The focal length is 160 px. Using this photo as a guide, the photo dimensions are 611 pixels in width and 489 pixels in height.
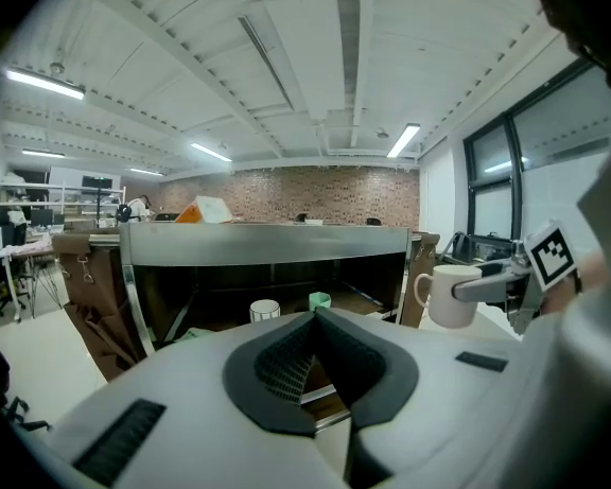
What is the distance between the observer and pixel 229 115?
2.080 m

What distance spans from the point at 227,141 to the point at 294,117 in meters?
1.716

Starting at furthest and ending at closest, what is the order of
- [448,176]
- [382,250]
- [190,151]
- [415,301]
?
[190,151]
[448,176]
[415,301]
[382,250]

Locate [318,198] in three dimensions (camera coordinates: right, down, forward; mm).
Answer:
(312, -1085, 3687)

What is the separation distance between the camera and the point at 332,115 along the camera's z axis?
2.119 m

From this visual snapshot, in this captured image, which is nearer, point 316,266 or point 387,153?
point 316,266

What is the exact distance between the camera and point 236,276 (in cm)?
71.2

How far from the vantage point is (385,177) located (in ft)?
11.159

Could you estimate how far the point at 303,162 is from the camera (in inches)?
140.38

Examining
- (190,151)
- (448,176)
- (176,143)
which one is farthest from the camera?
(190,151)

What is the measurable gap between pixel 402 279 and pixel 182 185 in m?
5.867

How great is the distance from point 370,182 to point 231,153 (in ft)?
11.484

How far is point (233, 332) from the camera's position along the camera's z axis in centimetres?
7.7

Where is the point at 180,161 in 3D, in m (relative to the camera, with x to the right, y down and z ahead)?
(-3.603, -2.308, 3.606)

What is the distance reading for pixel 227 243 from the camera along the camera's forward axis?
0.906 feet

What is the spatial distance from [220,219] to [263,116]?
9.441ft

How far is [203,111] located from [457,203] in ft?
14.914

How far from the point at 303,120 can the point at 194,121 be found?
199.0 centimetres

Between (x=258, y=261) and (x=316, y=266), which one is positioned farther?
(x=316, y=266)

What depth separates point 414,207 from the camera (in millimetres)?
3372

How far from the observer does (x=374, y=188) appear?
3471 millimetres

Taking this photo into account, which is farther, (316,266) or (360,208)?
(360,208)

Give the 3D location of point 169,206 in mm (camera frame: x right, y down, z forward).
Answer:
(-4484, -1184, 4291)
